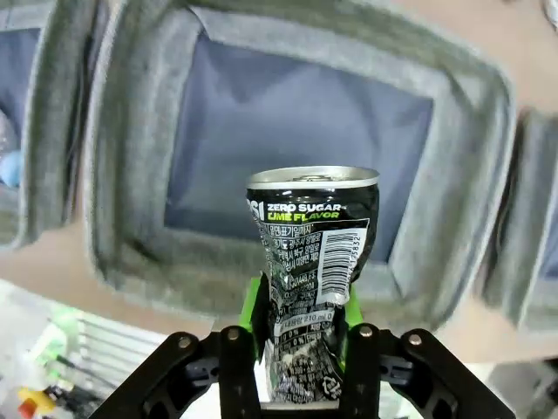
1. What's the depth to pixel (350,336)? Measure in cm. Tell me briefly.
It's 10.5 cm away.
2. What's the depth to pixel (175,224)? Measure in cm. Tell me briefly.
It's 25.9 cm away.
3. What's the depth to pixel (409,276)? Measure in cm. Tell me briefly.
It's 27.4 cm away.
4. What's the depth to pixel (140,176)? Measure in cm. Tell me briefly.
It's 23.9 cm away.
5. What's the depth to pixel (100,372)? Measure in cm. Tell me briefly.
It's 46.5 cm away.
